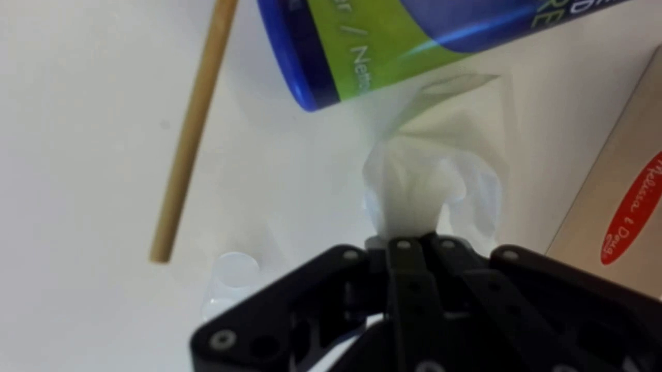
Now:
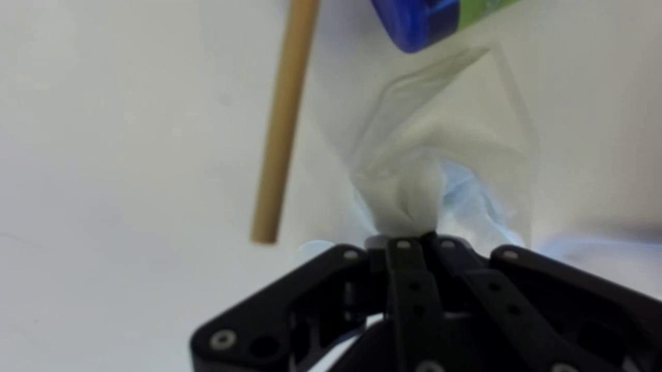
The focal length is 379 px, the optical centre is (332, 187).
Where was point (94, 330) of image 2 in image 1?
[19, 317]
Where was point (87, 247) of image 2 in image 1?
[22, 239]
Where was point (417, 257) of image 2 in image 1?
on the gripper
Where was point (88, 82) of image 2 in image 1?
[42, 95]
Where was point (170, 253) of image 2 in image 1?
[100, 252]
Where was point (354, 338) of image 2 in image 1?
on the gripper
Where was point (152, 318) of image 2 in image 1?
[77, 310]
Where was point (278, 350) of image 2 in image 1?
on the gripper
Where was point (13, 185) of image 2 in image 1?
out of view
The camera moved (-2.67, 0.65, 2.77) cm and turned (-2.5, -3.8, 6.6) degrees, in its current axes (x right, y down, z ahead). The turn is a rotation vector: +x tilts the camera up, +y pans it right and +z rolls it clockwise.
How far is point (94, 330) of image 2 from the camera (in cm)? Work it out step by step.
Same point in image 1: (19, 317)
Lens distortion: small
With the camera's turn undone = (19, 317) rotated by (2.5, 3.8, -6.6) degrees = (78, 324)
Parallax in x = 78 - 94 = -16 px
Pixels from centre = 78 - 332 = -254 px
Depth = (focal length * move right - pixels from centre * move ahead) / parallax = (379 * (-2.67) - (-254) * 2.77) / (-16) = (-1011.93 - (-703.58)) / (-16) = -308.35 / (-16) = 19.3 cm
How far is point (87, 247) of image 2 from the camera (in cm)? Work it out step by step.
Same point in image 1: (22, 239)
Lens distortion: small
With the camera's turn undone = (22, 239) rotated by (2.5, 3.8, -6.6) degrees = (70, 252)
Parallax in x = 70 - 87 = -17 px
Pixels from centre = 70 - 332 = -262 px
Depth = (focal length * move right - pixels from centre * move ahead) / parallax = (379 * (-2.67) - (-262) * 2.77) / (-17) = (-1011.93 - (-725.74)) / (-17) = -286.19 / (-17) = 16.8 cm
